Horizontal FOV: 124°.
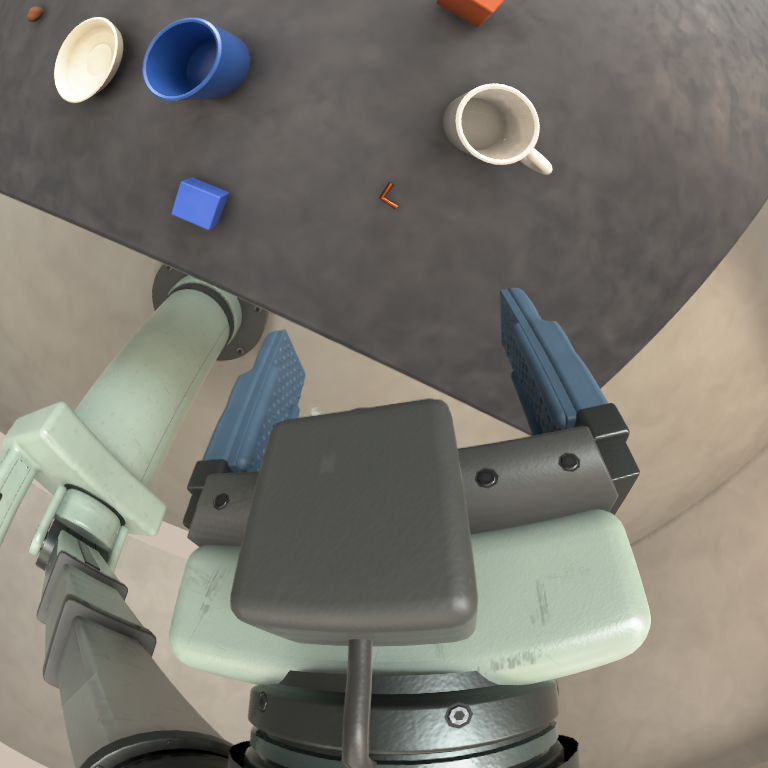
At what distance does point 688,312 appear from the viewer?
1.165m

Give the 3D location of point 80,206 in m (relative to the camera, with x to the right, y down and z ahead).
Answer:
(-0.384, -0.224, 0.290)

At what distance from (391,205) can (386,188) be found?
18mm

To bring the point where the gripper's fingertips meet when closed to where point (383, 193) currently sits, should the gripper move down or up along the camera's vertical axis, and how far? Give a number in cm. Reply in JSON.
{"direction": "up", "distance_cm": 16.4}

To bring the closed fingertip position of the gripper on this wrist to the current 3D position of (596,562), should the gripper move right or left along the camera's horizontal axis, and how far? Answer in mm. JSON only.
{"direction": "right", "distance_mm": 31}

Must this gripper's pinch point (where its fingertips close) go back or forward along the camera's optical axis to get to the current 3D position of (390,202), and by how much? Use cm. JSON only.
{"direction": "forward", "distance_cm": 16.1}

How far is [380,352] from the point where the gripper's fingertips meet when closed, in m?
0.291

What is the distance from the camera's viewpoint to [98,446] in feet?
1.690

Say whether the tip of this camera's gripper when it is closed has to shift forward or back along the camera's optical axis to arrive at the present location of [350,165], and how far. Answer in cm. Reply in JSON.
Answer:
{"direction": "forward", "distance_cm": 14.0}

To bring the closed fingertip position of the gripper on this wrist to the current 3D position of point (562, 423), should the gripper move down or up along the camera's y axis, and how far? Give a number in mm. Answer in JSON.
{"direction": "down", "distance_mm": 33}

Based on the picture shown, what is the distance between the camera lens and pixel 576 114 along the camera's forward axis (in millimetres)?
244

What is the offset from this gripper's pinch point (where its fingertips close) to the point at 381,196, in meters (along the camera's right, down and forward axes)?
(-0.008, -0.161, 0.157)

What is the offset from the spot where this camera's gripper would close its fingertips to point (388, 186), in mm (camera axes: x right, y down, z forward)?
(-1, -169, 150)

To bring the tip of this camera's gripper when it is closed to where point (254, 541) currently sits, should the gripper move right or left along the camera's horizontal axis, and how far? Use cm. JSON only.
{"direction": "left", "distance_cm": 2.3}

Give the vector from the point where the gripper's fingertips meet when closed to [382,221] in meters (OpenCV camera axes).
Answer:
(-0.007, -0.144, 0.180)

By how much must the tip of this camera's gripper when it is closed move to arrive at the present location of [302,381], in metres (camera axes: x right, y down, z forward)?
(-0.044, 0.021, 0.007)

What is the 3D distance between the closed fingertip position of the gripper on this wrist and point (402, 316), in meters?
0.262

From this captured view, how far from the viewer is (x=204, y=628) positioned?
2.01 inches
